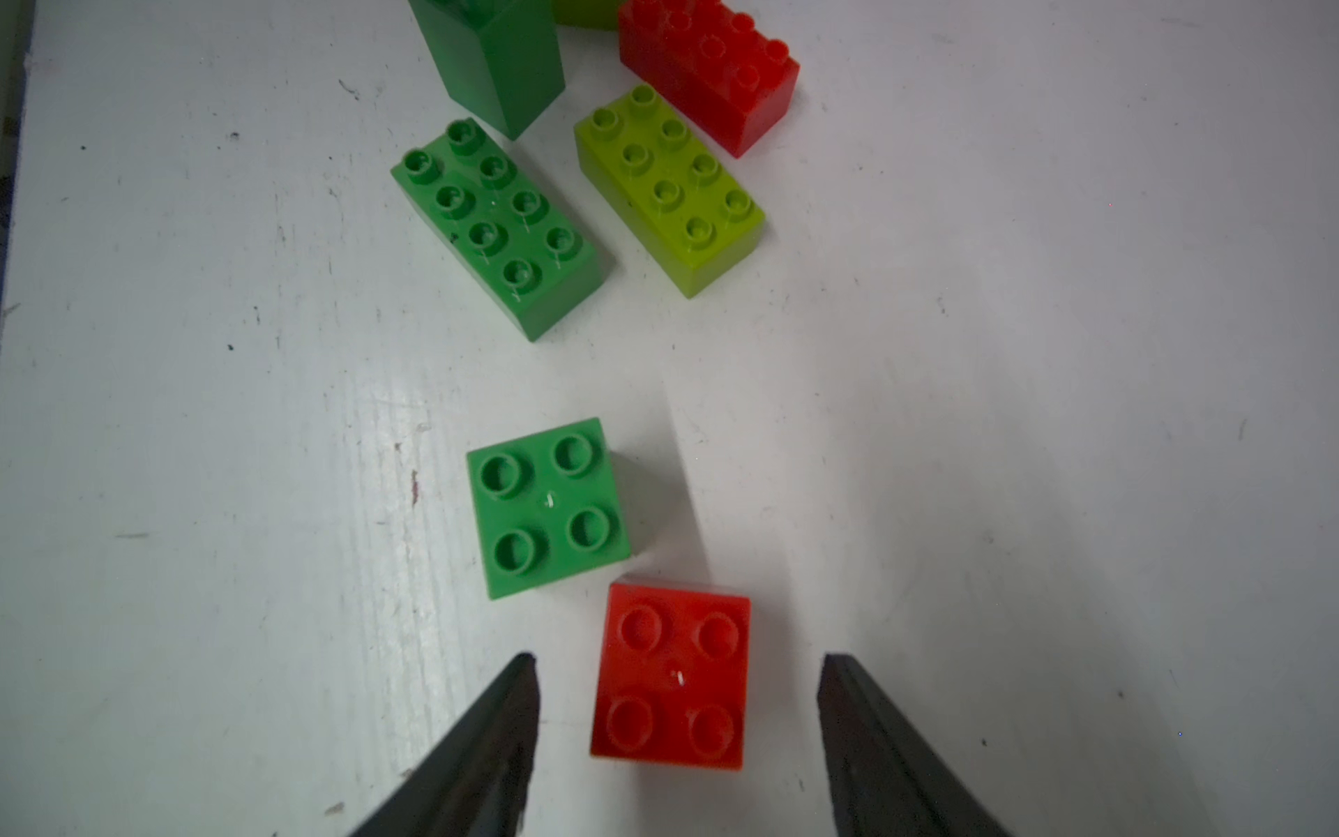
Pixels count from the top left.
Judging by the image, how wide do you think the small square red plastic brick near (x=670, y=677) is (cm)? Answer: Approx. 3.5 centimeters.
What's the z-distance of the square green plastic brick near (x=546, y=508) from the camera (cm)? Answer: Approx. 10.7 centimeters.
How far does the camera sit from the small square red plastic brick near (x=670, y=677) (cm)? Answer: Approx. 11.2 centimeters.
